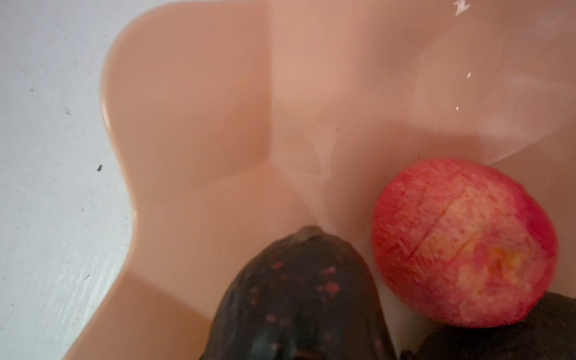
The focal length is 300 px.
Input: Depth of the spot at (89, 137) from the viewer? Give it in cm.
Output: 15.8 cm
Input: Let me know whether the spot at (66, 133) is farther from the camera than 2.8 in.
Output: yes
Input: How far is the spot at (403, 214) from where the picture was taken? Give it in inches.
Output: 3.8 in
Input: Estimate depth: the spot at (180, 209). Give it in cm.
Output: 10.4 cm
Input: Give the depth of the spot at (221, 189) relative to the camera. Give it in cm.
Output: 11.0 cm
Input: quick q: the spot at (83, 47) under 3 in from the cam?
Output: no
